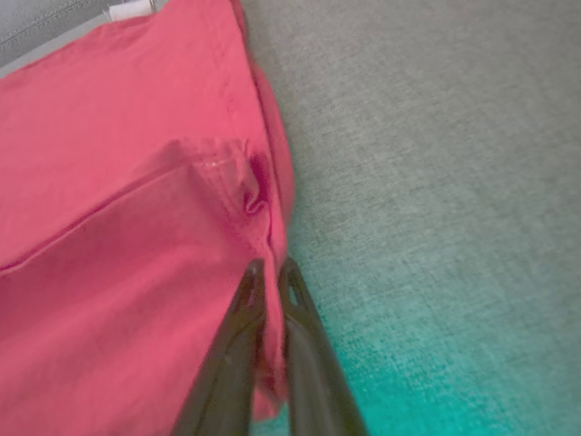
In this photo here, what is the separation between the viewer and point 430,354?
0.089 metres

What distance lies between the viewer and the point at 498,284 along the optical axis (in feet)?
0.311

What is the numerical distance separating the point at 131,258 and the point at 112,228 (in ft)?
0.038

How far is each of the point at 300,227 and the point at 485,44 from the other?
11.3 centimetres

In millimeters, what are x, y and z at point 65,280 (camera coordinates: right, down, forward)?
(-77, 21, 96)

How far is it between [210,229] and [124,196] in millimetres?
29

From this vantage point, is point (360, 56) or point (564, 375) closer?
point (564, 375)

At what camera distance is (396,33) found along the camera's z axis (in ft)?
0.488

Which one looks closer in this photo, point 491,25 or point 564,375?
point 564,375

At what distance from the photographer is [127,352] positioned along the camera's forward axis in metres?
0.091

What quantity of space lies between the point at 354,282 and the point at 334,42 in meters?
0.117

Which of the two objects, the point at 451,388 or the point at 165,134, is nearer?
the point at 451,388

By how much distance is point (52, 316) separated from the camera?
0.097m

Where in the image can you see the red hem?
[270, 293]

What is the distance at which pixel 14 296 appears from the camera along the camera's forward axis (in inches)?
3.74

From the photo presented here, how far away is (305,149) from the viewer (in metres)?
0.125

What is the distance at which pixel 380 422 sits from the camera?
82mm

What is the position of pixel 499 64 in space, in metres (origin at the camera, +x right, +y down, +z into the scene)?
(0.084, -0.062, 0.131)
